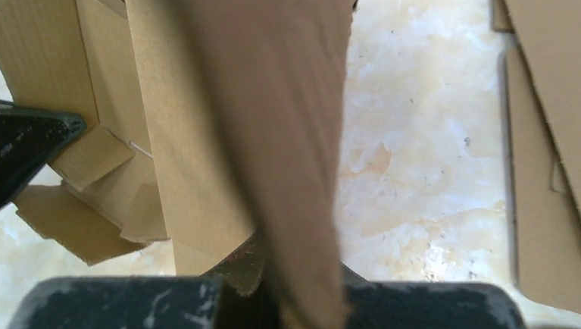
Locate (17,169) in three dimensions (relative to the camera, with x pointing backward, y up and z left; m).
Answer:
(-0.194, -0.003, 0.162)

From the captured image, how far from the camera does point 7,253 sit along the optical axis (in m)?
0.248

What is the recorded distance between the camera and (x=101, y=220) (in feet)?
0.767

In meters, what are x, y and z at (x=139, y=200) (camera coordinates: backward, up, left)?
(-0.223, -0.025, 0.103)

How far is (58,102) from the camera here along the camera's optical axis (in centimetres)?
20.9

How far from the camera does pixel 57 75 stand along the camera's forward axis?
19.8cm

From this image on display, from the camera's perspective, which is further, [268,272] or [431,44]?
[431,44]

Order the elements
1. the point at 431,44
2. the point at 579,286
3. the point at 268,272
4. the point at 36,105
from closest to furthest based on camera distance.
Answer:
1. the point at 268,272
2. the point at 579,286
3. the point at 36,105
4. the point at 431,44

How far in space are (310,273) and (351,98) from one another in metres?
0.172

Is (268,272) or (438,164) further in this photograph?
(438,164)

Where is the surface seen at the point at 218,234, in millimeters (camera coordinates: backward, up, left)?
(-157, -34, 34)

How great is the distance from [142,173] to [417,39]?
217 millimetres

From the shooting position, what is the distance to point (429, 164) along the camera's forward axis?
0.694 ft

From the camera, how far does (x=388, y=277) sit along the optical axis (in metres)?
0.201

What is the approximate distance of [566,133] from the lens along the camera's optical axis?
19.0 cm

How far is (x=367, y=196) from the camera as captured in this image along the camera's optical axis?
0.701ft

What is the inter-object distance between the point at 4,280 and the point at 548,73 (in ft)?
1.322

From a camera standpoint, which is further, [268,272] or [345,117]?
[345,117]

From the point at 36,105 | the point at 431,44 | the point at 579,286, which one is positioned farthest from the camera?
the point at 431,44

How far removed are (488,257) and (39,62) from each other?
28.7 centimetres

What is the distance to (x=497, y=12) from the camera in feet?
0.725

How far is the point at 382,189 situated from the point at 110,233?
18.8 centimetres
